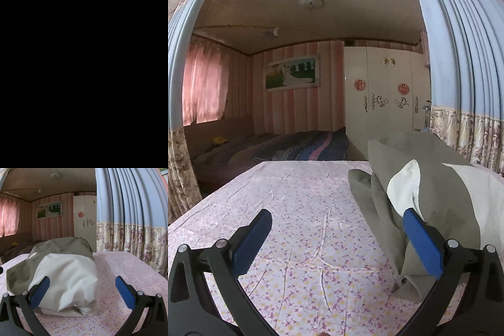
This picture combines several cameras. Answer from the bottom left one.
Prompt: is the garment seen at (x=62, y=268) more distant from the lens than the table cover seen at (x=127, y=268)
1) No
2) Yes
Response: 1)

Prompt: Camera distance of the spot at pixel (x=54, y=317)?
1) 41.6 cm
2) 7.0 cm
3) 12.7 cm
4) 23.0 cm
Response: 3)

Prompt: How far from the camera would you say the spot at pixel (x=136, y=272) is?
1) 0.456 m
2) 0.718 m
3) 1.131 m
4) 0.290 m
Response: 4)

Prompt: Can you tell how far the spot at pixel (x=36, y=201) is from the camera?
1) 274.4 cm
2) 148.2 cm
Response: 1)

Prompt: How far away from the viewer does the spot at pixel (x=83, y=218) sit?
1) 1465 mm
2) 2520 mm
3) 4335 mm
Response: 2)

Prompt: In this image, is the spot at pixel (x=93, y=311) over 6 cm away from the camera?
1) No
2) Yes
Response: 2)

